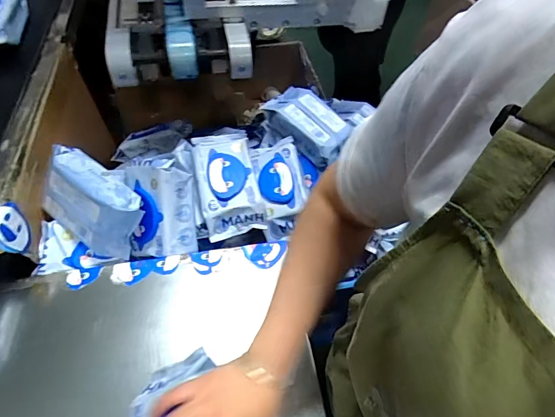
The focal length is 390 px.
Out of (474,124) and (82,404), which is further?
(82,404)

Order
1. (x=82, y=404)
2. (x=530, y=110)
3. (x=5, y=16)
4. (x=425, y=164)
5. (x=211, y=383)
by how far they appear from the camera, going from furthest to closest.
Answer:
(x=5, y=16)
(x=82, y=404)
(x=211, y=383)
(x=425, y=164)
(x=530, y=110)

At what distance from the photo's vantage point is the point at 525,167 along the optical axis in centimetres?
18.0

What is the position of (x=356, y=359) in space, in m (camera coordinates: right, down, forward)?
(0.063, 0.120, 0.313)

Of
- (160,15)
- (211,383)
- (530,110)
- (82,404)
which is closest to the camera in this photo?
(530,110)

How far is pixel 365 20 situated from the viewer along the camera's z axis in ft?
2.678

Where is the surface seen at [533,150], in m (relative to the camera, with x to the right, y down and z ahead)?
(0.121, -0.027, 0.178)

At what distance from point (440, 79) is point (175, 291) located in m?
0.538

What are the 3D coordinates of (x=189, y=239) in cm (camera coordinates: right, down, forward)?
(-16.0, 5.6, 71.2)

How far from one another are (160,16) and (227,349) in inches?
26.03

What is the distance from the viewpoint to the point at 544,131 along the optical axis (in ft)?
0.576

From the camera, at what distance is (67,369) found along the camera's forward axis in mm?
568

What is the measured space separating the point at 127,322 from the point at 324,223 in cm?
38.0

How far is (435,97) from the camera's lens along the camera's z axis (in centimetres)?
22.3

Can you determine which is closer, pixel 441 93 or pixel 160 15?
pixel 441 93

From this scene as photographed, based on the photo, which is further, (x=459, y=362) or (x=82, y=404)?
(x=82, y=404)

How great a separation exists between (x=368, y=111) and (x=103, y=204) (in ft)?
2.237

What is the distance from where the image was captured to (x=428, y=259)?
21.9 cm

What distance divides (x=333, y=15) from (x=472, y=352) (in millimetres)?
776

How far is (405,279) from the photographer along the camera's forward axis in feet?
0.768

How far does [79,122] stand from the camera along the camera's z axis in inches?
42.53

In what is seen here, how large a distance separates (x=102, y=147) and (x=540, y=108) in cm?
118.9

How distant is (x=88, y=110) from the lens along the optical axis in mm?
1092
